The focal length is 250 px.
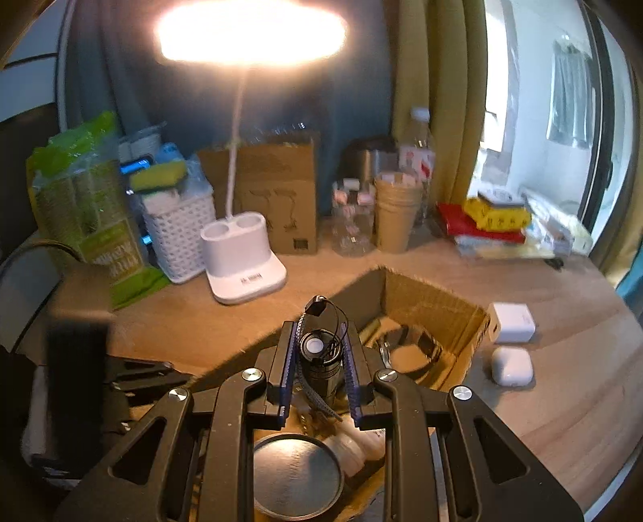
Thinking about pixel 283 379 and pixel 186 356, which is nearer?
pixel 283 379

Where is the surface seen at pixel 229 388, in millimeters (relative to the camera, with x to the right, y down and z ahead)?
(-28, 40, 68)

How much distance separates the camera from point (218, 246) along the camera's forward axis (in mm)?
293

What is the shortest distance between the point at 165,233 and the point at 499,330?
0.415 meters

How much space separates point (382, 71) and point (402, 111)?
7.8 centimetres

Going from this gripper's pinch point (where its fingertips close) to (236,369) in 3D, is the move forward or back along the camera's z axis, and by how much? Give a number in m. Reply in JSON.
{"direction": "forward", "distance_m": 0.029}

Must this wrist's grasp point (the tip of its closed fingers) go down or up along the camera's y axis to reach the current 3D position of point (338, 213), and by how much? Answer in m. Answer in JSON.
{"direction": "up", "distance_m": 0.106}

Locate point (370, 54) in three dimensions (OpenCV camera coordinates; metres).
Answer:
(0.085, -0.335, 0.288)

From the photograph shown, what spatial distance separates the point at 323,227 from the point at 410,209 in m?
0.169

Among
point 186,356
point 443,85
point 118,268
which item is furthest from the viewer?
point 443,85

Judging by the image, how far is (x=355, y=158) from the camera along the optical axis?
1.229 ft

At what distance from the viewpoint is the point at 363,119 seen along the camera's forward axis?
1.183 ft

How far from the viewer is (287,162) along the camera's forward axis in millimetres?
291

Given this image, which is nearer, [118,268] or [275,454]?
[275,454]

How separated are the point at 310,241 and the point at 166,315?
0.754 ft

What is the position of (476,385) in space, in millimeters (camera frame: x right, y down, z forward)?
(156, 121, 186)

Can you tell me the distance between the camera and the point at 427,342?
0.699ft

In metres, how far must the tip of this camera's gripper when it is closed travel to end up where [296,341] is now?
0.025

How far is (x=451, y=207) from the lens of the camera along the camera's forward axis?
0.432 m

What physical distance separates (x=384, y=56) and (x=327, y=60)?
96 mm

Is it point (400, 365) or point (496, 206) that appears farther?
point (496, 206)

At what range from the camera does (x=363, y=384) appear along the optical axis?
0.073 meters

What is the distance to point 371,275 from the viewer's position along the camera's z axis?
237 millimetres

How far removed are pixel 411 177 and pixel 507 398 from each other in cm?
32.1

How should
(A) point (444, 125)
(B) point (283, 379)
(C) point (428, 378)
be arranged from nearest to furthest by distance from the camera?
(B) point (283, 379), (C) point (428, 378), (A) point (444, 125)

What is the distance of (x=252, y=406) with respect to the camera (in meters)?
0.067

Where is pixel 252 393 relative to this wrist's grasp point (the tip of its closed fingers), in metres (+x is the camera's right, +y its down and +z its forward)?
(-0.022, 0.006, -0.059)
